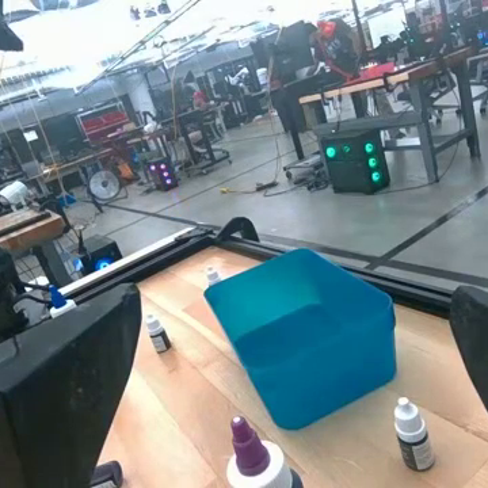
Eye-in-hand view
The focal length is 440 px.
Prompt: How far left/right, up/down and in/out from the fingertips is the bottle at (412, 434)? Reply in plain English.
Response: About 3.4in to the right, 5.8in down and 4.3in forward.

